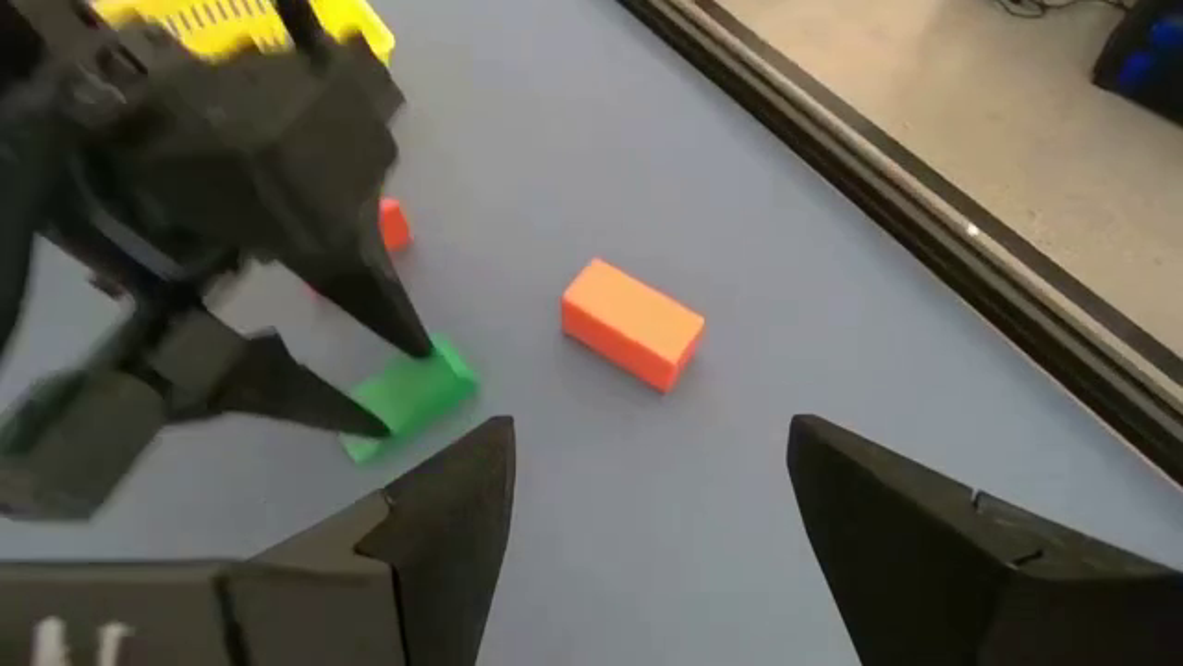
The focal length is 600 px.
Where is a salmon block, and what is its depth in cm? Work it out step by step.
Position in the image: (625, 320)
Edge pixels: (567, 287), (689, 358)
Size in the image = √((689 - 567)² + (358 - 287)²) = 141 px
Actual size ≈ 6.3 cm
Distance from the camera = focal length · actual size / size in the image = 600 · 6.3 / 141 = 26.8 cm
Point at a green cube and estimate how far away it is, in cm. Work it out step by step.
Position in the image: (420, 387)
Edge pixels: (383, 370), (421, 429)
Size in the image = √((421 - 383)² + (429 - 370)²) = 70 px
Actual size ≈ 3.3 cm
Distance from the camera = focal length · actual size / size in the image = 600 · 3.3 / 70 = 28.3 cm
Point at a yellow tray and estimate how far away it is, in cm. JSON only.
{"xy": [211, 37], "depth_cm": 35.2}
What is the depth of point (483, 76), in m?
0.389
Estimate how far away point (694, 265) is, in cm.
31.9
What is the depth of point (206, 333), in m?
0.181
